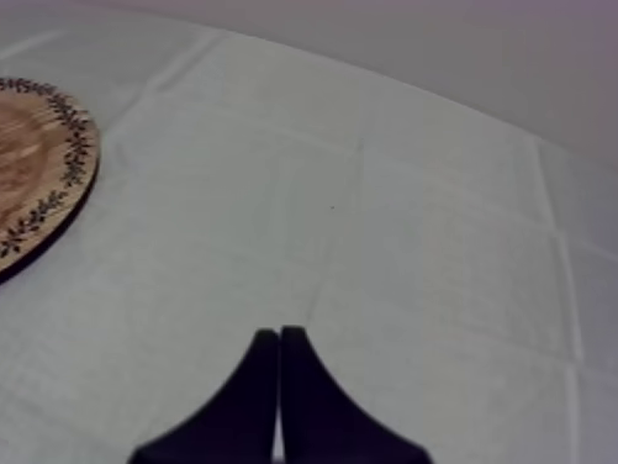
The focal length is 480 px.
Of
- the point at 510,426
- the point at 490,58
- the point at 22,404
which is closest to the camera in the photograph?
the point at 22,404

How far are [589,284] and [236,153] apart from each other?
0.363 metres

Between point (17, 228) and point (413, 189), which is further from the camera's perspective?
point (413, 189)

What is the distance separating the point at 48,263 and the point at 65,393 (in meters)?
0.099

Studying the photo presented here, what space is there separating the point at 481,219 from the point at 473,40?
26.6 cm

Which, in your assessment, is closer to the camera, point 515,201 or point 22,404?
point 22,404

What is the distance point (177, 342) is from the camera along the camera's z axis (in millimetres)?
282

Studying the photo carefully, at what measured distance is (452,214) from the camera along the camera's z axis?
0.438 metres

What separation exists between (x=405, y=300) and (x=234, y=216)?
0.475 feet

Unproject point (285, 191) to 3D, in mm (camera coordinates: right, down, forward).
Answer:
(-20, -34, 403)

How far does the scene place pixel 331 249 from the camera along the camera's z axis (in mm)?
369

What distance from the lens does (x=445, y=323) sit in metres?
0.344

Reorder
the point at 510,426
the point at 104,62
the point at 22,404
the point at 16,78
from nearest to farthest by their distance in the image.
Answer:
the point at 22,404
the point at 510,426
the point at 16,78
the point at 104,62

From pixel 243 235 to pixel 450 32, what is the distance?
1.315ft

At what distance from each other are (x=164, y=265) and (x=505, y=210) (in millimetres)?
335

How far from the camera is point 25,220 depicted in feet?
0.995

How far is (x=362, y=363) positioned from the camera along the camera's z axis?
0.305 metres

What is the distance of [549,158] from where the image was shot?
0.568 meters

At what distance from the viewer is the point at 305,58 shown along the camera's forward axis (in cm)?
58.6

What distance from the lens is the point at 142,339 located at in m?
0.277

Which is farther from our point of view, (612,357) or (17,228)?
(612,357)

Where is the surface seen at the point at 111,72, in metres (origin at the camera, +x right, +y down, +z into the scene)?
(-0.216, -0.176, 0.474)

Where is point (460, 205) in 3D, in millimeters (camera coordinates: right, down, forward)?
(147, -26, 450)
